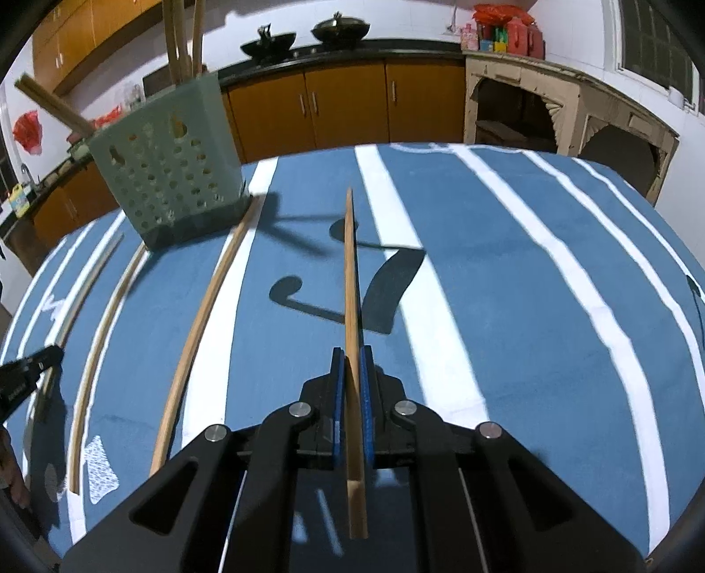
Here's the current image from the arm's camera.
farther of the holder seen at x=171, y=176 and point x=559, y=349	holder seen at x=171, y=176
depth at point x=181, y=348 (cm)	15.0
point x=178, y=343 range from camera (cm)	15.2
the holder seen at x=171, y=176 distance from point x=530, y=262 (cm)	29.8
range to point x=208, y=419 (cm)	11.9
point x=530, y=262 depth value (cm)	17.3
